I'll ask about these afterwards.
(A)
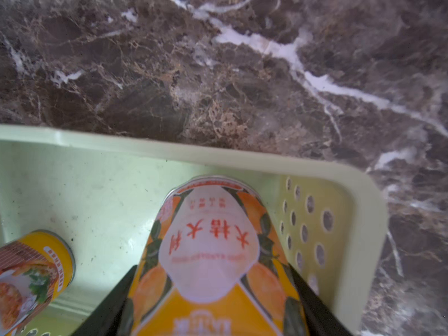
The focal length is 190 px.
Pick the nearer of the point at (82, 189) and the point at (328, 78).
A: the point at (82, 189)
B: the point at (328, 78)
B

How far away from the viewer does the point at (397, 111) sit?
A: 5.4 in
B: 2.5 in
A

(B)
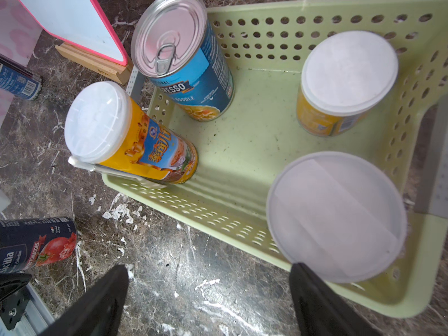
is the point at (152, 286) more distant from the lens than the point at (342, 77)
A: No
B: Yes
B

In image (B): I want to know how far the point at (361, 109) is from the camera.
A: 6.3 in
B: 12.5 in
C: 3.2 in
A

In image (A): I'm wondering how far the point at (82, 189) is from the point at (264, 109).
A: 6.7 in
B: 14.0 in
A

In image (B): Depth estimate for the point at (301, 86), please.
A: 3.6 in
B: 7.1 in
B

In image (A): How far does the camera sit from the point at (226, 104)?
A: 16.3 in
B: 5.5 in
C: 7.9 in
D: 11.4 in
B

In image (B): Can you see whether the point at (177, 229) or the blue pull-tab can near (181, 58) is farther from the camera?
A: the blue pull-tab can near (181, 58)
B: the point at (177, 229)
B

